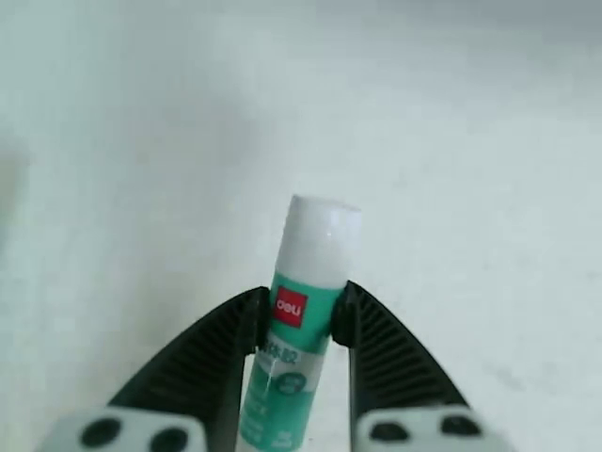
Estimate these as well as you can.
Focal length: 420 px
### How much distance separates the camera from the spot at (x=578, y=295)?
About 21.7 cm from the camera.

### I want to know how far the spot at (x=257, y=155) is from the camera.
Maybe 22.0 cm.

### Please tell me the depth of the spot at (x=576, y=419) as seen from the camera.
Approximately 22.0 cm.

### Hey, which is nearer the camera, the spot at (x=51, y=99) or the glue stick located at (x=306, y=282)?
Closer: the glue stick located at (x=306, y=282)

